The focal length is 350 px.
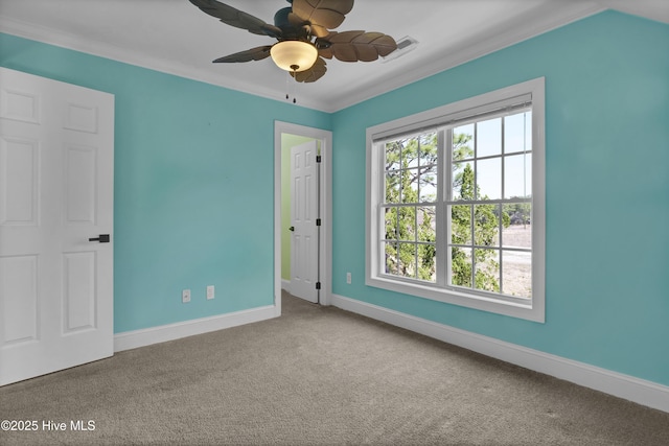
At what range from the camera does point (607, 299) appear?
226cm

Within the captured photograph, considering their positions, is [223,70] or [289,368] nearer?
[289,368]

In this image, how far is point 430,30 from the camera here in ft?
8.73

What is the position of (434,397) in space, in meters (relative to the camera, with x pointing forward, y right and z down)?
(2.21, 0.63, 1.11)

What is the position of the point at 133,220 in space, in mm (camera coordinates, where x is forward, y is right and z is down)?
(3039, -1761, -18)

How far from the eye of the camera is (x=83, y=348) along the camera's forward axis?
2.64 meters

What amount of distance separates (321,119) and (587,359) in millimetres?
3593

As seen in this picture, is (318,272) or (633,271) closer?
(633,271)

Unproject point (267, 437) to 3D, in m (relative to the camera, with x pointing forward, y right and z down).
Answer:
(1.80, -0.35, 1.11)

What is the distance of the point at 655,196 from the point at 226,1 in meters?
2.92

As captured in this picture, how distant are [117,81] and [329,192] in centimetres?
249

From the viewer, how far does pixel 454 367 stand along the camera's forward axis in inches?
104

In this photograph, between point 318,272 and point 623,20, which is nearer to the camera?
point 623,20

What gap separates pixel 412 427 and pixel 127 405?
169 cm

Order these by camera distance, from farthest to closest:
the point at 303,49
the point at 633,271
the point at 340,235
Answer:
the point at 340,235 > the point at 633,271 > the point at 303,49

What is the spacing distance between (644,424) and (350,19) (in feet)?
10.1

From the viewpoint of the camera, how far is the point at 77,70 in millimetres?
2795

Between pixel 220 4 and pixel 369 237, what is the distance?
277cm

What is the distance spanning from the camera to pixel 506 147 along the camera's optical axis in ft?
9.33

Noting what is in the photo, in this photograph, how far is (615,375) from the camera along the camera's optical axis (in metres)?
2.21

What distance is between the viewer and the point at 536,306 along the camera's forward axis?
256 cm

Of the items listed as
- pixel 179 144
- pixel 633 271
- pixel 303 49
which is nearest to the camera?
pixel 303 49

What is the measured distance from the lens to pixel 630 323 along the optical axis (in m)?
2.17
